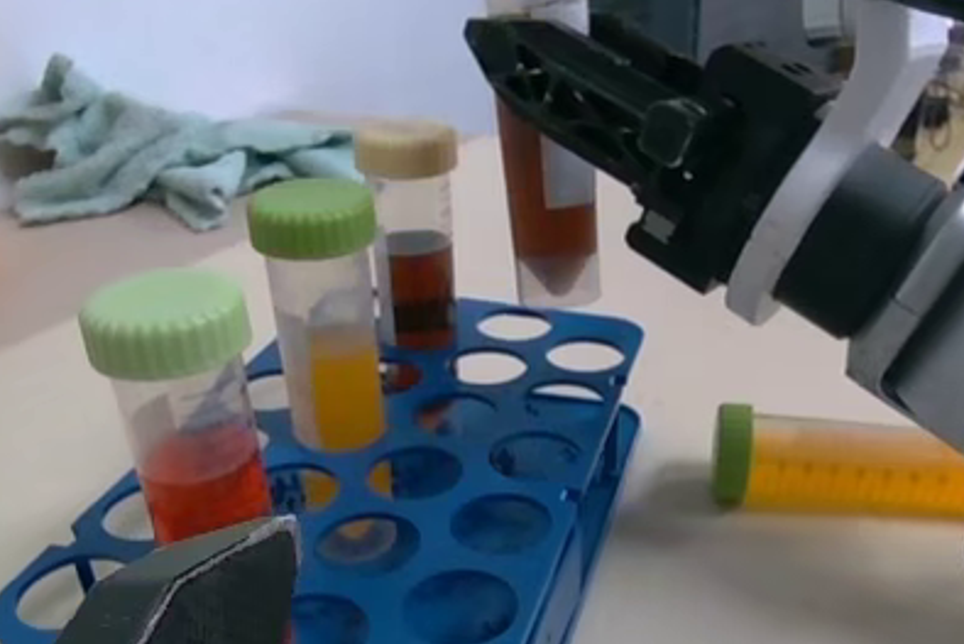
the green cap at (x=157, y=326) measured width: 3.2 cm
